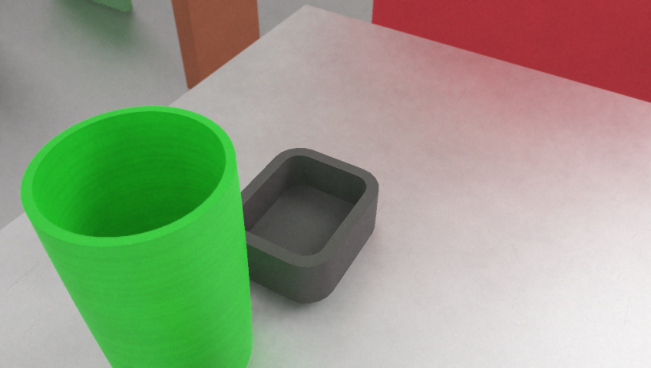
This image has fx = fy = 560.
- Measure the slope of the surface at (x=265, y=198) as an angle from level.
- 90°
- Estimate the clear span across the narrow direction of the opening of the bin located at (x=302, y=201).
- 6.2 cm
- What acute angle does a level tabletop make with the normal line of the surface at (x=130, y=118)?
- 0°
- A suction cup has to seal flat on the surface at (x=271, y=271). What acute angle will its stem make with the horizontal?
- 0°
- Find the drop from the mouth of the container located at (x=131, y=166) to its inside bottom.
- 13.8 cm
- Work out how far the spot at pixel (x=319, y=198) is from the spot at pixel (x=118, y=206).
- 15.6 cm
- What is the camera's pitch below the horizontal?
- 44°
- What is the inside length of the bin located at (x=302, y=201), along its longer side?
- 7.9 cm
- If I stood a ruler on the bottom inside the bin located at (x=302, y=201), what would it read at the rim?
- 2.9 cm
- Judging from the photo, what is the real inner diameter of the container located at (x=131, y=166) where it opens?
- 7.7 cm
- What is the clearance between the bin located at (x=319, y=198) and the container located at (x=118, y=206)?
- 1.7 cm
